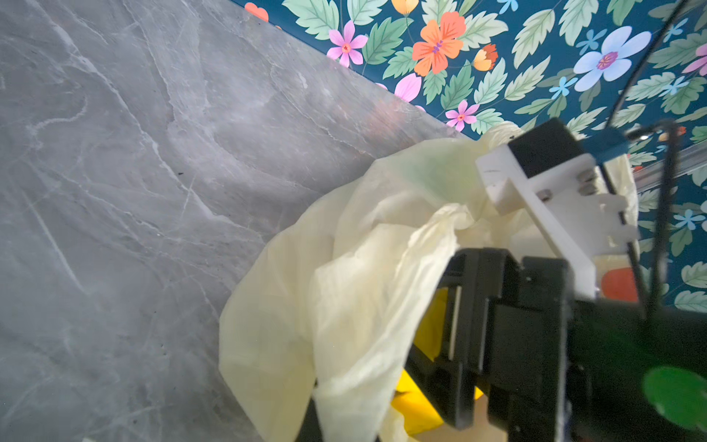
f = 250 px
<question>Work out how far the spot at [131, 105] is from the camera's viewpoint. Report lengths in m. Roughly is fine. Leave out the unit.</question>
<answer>0.19</answer>
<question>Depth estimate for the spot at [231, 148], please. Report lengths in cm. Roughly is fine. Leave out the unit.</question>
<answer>22</answer>
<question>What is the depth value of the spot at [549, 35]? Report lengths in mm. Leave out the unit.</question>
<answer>362</answer>
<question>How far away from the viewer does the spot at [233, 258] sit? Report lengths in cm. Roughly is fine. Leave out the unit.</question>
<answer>18</answer>
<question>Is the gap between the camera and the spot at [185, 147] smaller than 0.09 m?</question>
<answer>no</answer>
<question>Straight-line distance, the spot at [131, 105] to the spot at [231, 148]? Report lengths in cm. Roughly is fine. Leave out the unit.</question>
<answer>8</answer>
